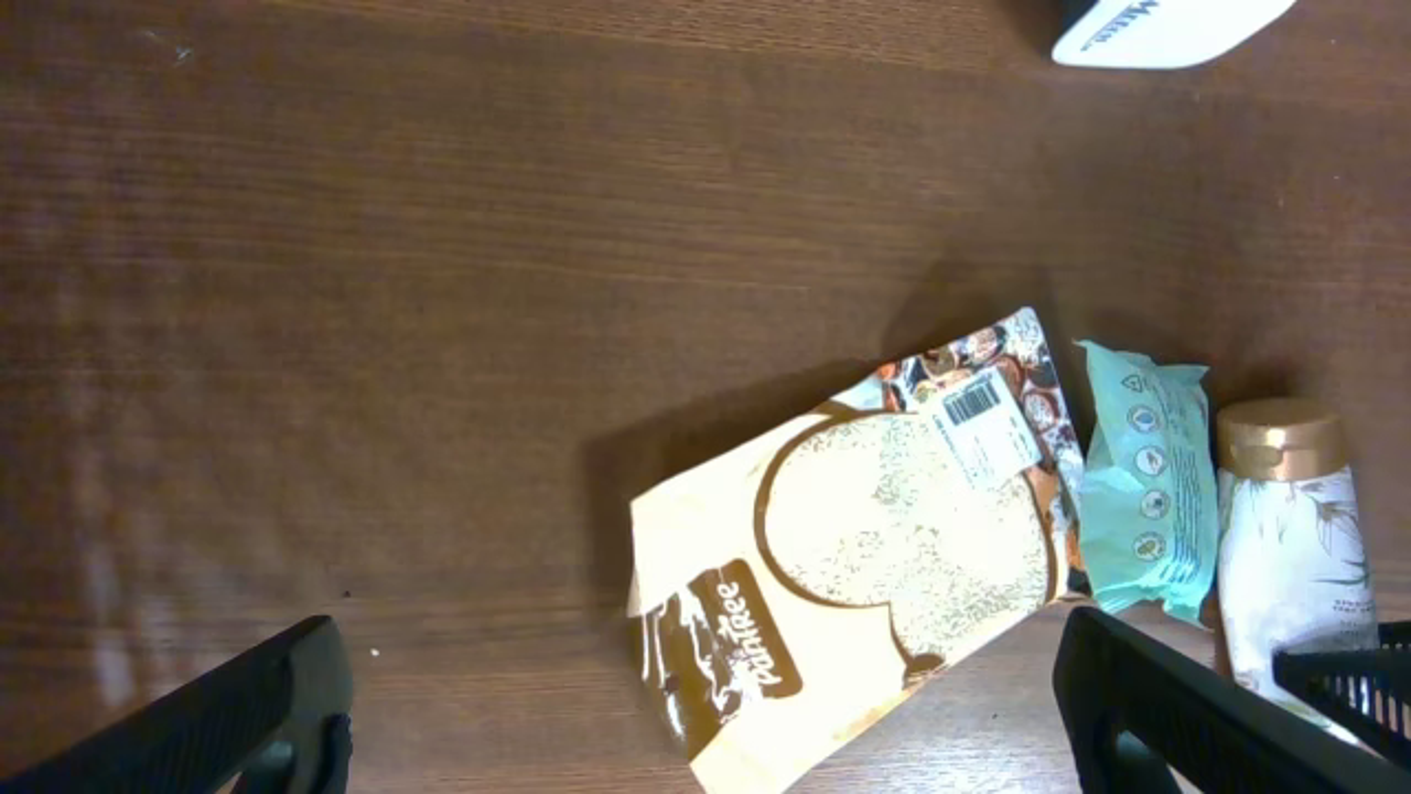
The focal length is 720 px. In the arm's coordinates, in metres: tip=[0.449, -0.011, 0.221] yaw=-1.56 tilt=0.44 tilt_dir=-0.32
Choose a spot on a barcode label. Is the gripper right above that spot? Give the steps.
Barcode label: pixel (966, 404)
Where the gripper would land: (626, 453)
Gap right in the picture ≈ 0.156 m
Gap up in the picture ≈ 0.023 m
Picture right, in the arm's axes = (cos(yaw), sin(yaw)) = (cos(-1.56), sin(-1.56)) = (0.011, -1.000)
Picture up, in the arm's axes = (-sin(yaw), cos(yaw)) = (1.000, 0.011)
Move = gap right × picture right + gap up × picture up = 0.156 × (0.011, -1.000) + 0.023 × (1.000, 0.011) = (0.025, -0.156) m
New position = tip + move = (0.449, -0.011) + (0.025, -0.156) = (0.474, -0.167) m
Length of the move = √(0.025² + (-0.156)²) = 0.158 m
Lined up (within 0.02 m)? 0.158 ≥ 0.02, so no
